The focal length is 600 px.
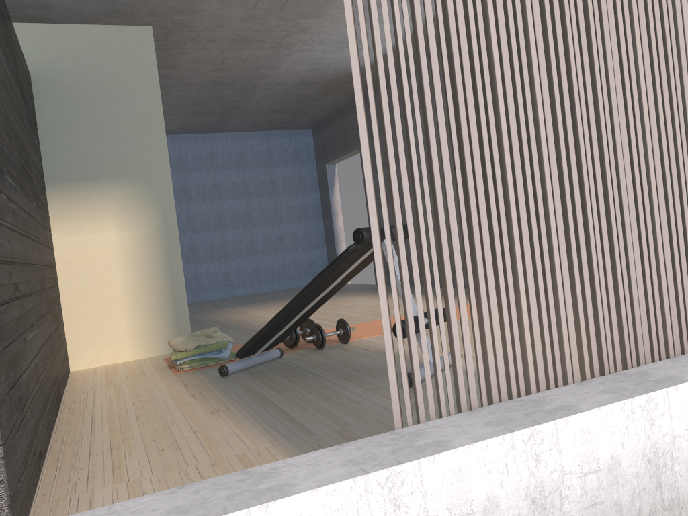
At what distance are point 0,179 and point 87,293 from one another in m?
2.44

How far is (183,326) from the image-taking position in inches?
182

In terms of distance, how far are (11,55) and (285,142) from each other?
7.52 m

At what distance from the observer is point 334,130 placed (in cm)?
969

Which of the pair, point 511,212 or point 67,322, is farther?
point 67,322

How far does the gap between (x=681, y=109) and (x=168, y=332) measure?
3.81 meters

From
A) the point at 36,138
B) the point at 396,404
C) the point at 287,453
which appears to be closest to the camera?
the point at 396,404

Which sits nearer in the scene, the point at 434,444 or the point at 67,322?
the point at 434,444

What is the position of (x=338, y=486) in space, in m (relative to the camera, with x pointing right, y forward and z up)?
(-0.01, 1.07, -0.41)

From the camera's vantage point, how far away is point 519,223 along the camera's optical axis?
1534 mm

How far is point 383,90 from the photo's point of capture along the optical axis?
1.36 meters

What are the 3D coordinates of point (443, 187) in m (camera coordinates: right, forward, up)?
(1.16, 6.94, 0.82)

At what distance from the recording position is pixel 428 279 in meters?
1.39

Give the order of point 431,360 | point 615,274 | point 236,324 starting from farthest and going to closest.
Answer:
point 236,324 > point 431,360 > point 615,274

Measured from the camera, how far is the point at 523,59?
1.51 meters

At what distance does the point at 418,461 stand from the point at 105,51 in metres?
4.28

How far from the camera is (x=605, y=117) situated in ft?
5.32

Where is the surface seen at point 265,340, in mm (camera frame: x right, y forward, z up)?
(-453, 3446, -476)

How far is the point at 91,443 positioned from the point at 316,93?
6521mm

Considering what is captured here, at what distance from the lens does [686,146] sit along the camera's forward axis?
1729mm

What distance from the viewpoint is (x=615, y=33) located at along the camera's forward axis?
1.63 meters

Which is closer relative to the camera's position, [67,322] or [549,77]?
[549,77]

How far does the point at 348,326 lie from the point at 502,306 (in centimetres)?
259
